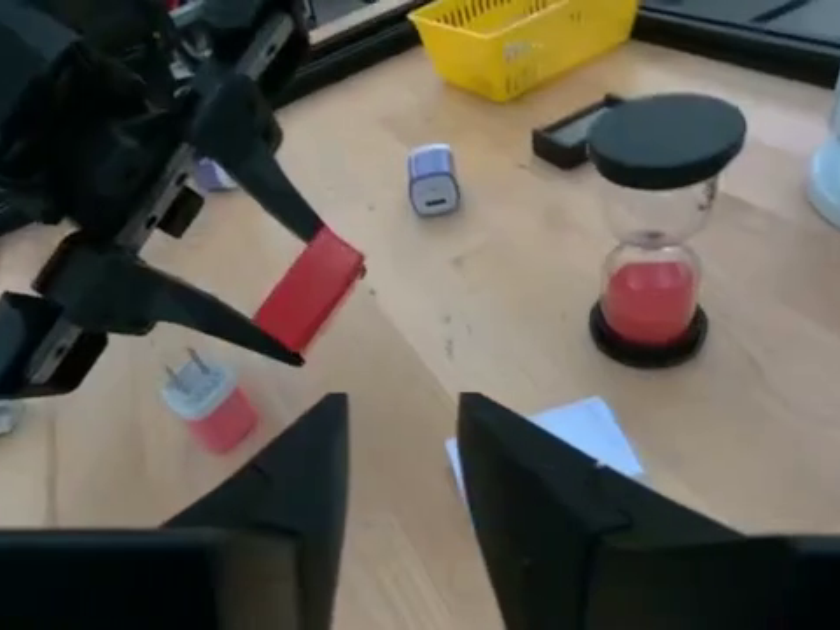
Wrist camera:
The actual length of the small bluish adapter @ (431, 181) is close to 44 mm.
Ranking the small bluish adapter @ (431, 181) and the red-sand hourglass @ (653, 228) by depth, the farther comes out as the small bluish adapter.
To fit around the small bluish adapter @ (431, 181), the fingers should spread 28 mm.
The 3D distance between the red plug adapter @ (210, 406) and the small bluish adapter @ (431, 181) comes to 187 mm.
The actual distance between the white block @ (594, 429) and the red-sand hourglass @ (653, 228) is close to 75 mm.
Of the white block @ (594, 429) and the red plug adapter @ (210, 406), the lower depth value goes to the white block.
